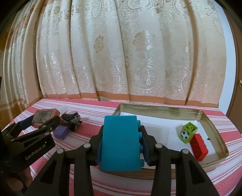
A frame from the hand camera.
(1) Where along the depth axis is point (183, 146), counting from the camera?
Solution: 17.4 centimeters
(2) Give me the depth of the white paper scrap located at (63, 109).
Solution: 26.5 centimeters
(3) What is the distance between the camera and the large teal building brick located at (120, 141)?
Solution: 8.9 centimeters
